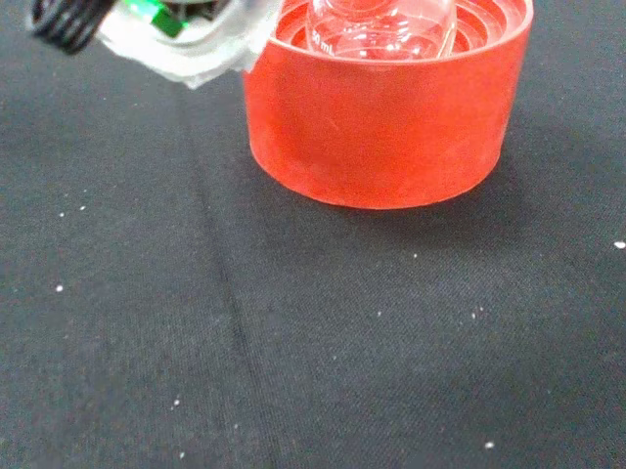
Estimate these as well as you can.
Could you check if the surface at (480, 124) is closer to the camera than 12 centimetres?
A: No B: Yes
A

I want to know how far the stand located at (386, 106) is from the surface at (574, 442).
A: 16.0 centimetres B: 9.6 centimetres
B

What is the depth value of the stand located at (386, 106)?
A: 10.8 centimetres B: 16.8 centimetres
B

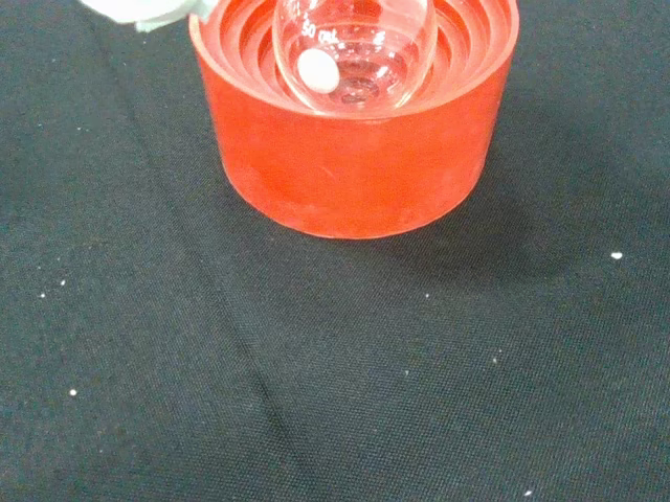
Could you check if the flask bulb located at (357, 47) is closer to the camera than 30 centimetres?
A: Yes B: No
A

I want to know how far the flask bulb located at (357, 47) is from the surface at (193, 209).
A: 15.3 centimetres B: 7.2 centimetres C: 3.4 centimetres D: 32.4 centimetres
B

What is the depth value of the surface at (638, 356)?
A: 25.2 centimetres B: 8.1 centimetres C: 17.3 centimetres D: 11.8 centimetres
C

